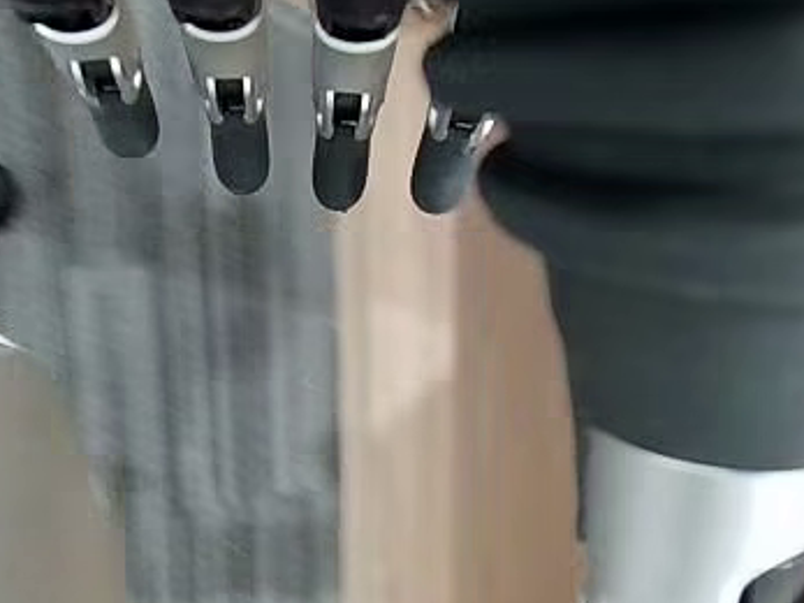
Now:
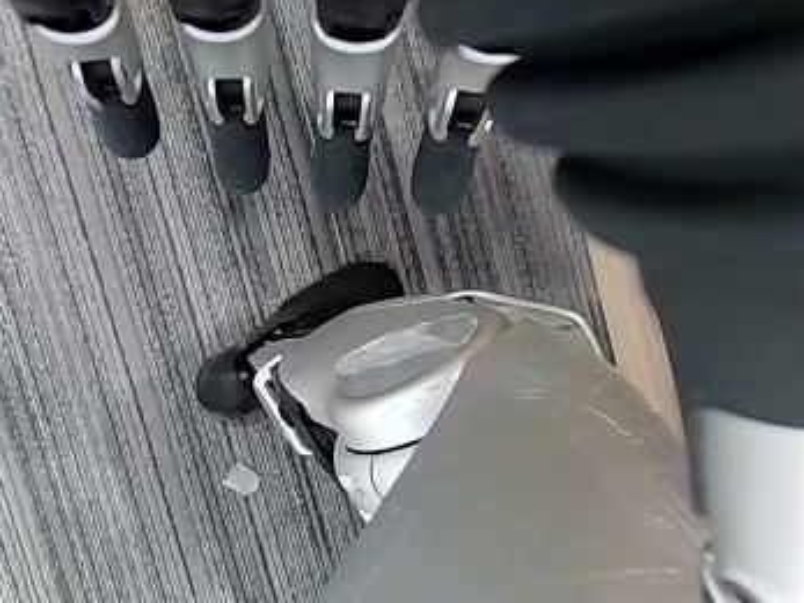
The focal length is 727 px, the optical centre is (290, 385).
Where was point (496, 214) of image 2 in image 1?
[271, 233]
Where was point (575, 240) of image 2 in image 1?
[325, 268]
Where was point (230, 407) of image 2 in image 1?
hidden
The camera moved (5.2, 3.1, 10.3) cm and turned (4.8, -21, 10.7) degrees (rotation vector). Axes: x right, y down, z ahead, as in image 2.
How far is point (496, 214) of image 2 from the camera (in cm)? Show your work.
Match in image 1: (271, 233)
Lens distortion: small
Corrected for the turn = (271, 233) rotated by (-4.8, 21, -10.7) degrees = (520, 270)
Shift in y = 270 - 214 = 56 px
Pixels from centre = 270 - 385 = -115 px
Depth = (focal length * move down - pixels from centre * move ahead) / shift = (727 * 3.1 - (-115) * 10.3) / 56 = (2253.7 - (-1184.5)) / 56 = 3438.2 / 56 = 61.4 cm
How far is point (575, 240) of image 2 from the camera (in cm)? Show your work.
Match in image 1: (325, 268)
Lens distortion: small
Corrected for the turn = (325, 268) rotated by (-4.8, 21, -10.7) degrees = (587, 292)
Shift in y = 292 - 240 = 52 px
Pixels from centre = 292 - 385 = -93 px
Depth = (focal length * move down - pixels from centre * move ahead) / shift = (727 * 3.1 - (-93) * 10.3) / 52 = (2253.7 - (-957.9)) / 52 = 3211.6 / 52 = 61.8 cm
